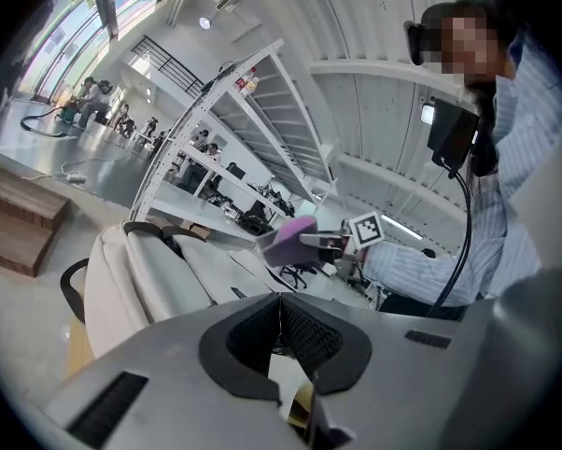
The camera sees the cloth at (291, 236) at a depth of 35.9 centimeters.
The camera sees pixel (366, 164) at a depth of 251.3 centimeters.
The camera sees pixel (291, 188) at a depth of 215.7 centimeters.
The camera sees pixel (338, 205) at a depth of 490.2 centimeters.
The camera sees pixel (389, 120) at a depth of 141.3 centimeters.
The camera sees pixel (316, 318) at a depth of 6.6 centimeters.
